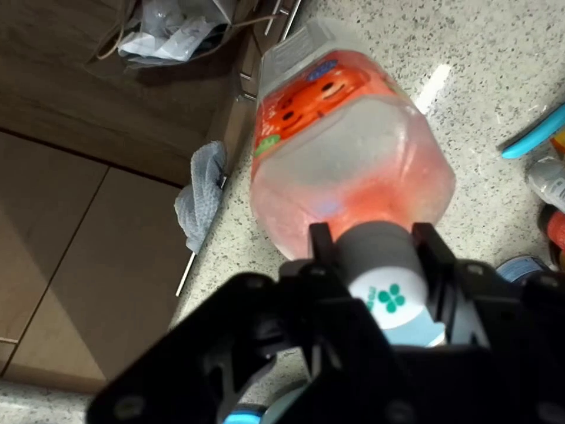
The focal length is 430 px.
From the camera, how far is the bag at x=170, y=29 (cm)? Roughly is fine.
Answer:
74
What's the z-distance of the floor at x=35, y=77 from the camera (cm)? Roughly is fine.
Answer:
116
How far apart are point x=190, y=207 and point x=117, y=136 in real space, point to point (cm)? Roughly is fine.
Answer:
81
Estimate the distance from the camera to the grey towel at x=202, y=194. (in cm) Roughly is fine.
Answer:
56
